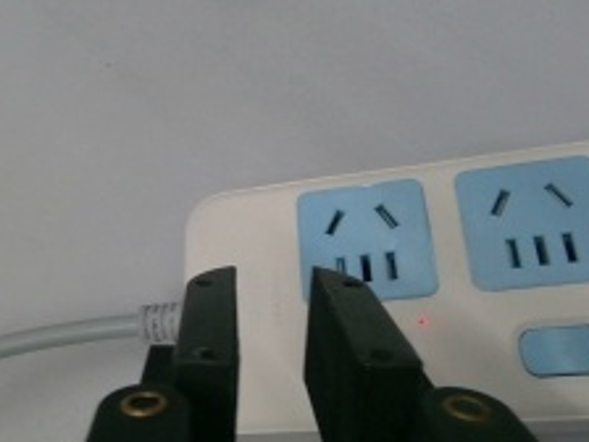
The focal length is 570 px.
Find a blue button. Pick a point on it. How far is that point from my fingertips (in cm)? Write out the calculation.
Where the fingertips would meet: pixel (259, 304), depth ≈ 11.2 cm
Blue button: pixel (566, 351), depth ≈ 12.8 cm
Ahead = object depth − fingertip depth = 12.8 − 11.2 = 1.6 cm
Right of the fingertips ≈ 7.1 cm
Down from the fingertips ≈ 1.2 cm
Total distance = √(ahead² + right² + down²) = √(1.6² + 7.1² + 1.2²) = 7.4 cm
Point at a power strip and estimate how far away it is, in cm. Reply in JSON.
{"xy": [566, 264], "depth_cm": 13.5}
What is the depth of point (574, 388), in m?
0.126
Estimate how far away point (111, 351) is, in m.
0.191
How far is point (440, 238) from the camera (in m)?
0.146
